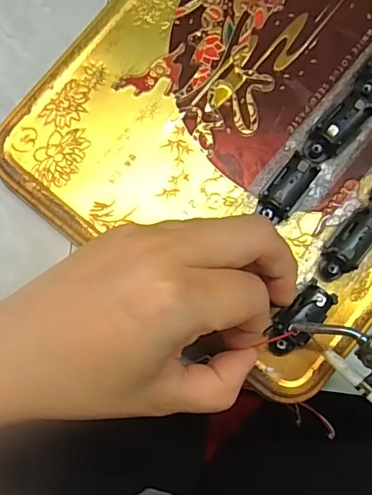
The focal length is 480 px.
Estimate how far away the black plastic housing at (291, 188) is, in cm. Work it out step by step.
Edge pixels: (307, 160), (265, 217)
Physical span: about 3.2 cm
Span in the image = sqrt((307 - 265)^2 + (217 - 160)^2) = 71 px
Depth = focal length * physical span / span in the image = 480 * 3.2 / 71 = 21.6 cm
